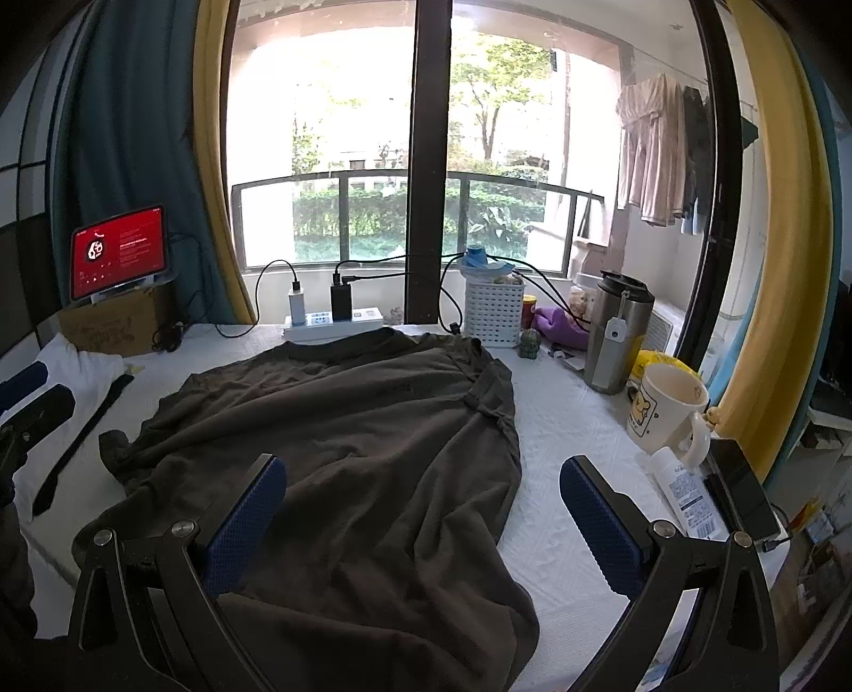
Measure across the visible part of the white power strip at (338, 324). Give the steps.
Physical size ~ 18.8 cm
Edge pixels: (283, 330), (383, 320)
Size in pixels = sqrt((383 - 283)**2 + (330 - 320)**2) = 100 px
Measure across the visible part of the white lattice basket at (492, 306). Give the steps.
Physical size ~ 9.5 cm
Edge pixels: (464, 311), (521, 316)
Size in pixels = sqrt((521 - 464)**2 + (316 - 311)**2) = 57 px
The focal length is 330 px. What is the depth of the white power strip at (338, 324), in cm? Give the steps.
Distance from the camera = focal length * physical size / size in pixels = 330 * 18.8 / 100 = 62.0 cm
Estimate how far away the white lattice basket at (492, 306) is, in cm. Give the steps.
Distance from the camera = focal length * physical size / size in pixels = 330 * 9.5 / 57 = 55.0 cm
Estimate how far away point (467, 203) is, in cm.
188.9
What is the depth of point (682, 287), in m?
1.705
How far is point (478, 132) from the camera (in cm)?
165.2
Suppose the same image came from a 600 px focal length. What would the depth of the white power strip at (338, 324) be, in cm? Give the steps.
Distance from the camera = focal length * physical size / size in pixels = 600 * 18.8 / 100 = 112.8 cm
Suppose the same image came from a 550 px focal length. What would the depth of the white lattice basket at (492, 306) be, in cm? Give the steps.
Distance from the camera = focal length * physical size / size in pixels = 550 * 9.5 / 57 = 91.7 cm
